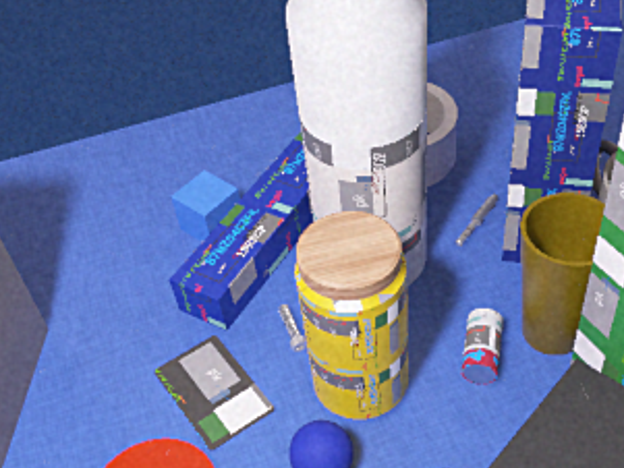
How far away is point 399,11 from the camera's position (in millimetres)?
518

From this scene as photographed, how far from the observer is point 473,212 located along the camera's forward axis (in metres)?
0.74

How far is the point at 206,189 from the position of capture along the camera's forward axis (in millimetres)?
731

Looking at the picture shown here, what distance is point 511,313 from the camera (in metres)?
0.66

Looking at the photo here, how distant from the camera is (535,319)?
607 mm

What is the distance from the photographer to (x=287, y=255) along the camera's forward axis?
725mm

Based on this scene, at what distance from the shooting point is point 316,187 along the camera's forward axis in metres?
0.63

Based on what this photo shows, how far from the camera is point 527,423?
1.727 ft

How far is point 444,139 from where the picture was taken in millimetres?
739
